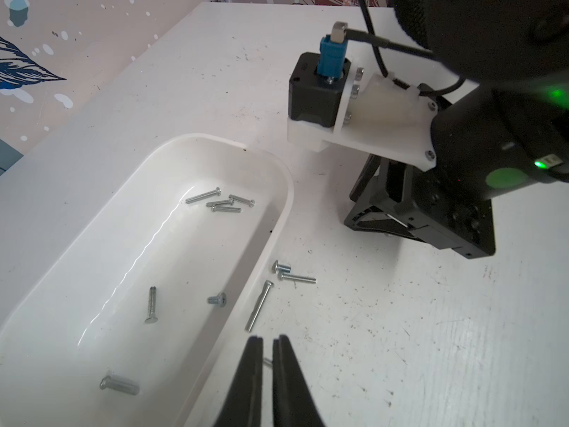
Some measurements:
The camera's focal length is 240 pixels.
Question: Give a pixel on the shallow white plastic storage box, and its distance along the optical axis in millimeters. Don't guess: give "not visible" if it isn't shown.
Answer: <205, 137>, 241 mm

